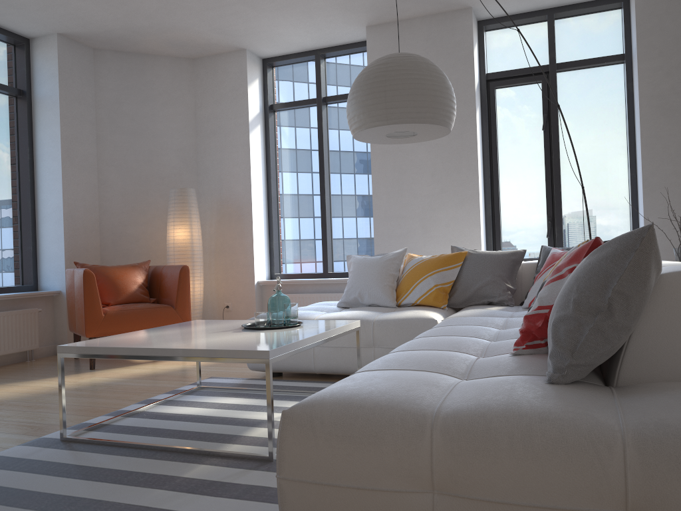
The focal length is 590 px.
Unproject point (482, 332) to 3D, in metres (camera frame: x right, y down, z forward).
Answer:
(0.66, 0.36, 2.75)

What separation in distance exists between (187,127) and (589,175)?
4.05 meters

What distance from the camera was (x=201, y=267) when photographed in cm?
585

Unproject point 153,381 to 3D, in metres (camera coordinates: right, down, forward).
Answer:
(-1.28, 0.87, 4.06)

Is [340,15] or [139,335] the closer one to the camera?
[139,335]

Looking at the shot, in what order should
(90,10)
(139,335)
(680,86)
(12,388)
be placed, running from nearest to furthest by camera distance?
(139,335) < (12,388) < (680,86) < (90,10)

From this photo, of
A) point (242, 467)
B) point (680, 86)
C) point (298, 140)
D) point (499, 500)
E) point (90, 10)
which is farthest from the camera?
point (298, 140)

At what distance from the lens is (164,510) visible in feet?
6.18

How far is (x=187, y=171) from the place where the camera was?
20.6 feet

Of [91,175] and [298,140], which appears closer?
[91,175]

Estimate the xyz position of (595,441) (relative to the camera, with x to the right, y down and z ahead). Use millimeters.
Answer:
(549, 400, 1271)

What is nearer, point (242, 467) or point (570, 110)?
point (242, 467)

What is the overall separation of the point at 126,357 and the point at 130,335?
17.9 inches

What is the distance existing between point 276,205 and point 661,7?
13.1ft

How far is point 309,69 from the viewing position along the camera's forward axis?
250 inches

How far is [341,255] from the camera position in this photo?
6.23 meters

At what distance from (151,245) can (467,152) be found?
331cm

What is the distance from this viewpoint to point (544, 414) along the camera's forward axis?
1350 millimetres

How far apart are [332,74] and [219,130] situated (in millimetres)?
1330

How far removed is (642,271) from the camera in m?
1.52

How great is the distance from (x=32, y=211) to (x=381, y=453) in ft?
17.1

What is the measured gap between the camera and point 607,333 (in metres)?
1.56

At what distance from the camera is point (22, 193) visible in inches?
220
